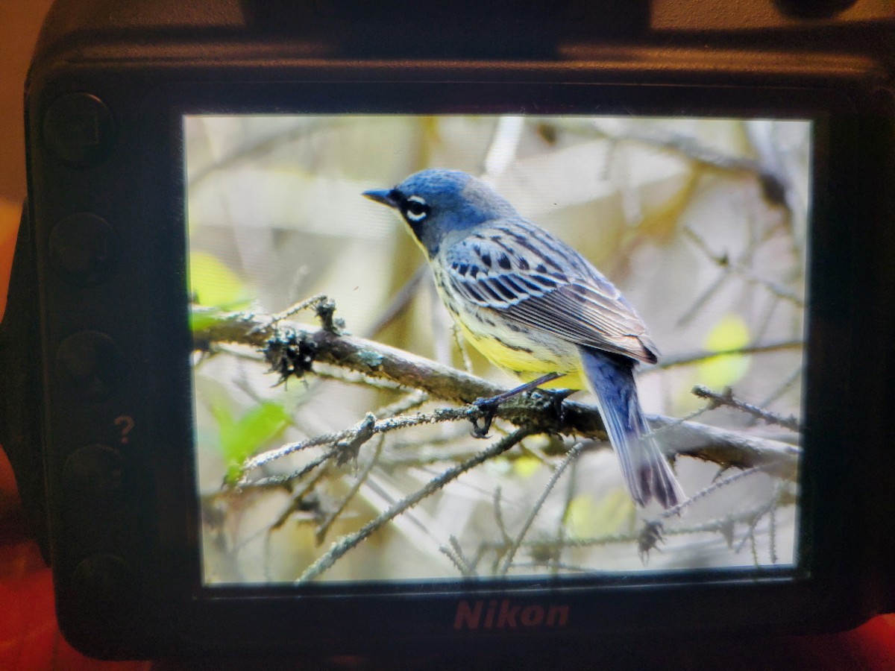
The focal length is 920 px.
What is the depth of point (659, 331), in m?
0.095
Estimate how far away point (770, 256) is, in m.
0.091
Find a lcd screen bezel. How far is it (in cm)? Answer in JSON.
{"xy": [544, 103], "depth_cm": 8.7}
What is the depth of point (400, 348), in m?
0.096
